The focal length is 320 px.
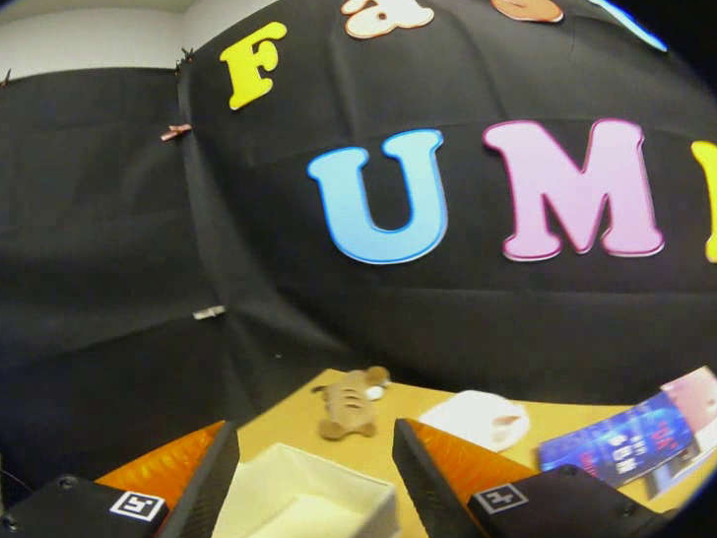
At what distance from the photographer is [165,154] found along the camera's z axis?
969mm

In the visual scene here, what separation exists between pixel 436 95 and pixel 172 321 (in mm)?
1024

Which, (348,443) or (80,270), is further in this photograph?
(80,270)

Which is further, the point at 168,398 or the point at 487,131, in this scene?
the point at 168,398

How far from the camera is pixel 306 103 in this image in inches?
28.65

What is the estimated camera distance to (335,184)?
2.462 feet

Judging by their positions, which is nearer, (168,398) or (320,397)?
(320,397)

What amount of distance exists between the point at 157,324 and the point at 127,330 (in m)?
0.102

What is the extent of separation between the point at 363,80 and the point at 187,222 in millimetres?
779

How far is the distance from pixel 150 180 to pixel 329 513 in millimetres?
1188

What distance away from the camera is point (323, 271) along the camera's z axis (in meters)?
0.843

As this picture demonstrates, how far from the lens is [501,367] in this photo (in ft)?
2.130

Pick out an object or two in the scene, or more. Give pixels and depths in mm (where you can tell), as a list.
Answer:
- brown plush toy [350,404]: 598 mm
- cream fabric storage box [299,536]
- white shoe [478,419]: 428 mm

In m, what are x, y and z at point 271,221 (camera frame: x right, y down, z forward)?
(-0.246, -0.160, 0.894)

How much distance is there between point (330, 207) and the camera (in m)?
0.775

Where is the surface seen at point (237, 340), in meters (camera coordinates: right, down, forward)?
(-0.409, 0.278, 1.022)

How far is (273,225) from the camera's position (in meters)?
0.892

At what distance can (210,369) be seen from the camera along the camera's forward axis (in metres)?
0.944
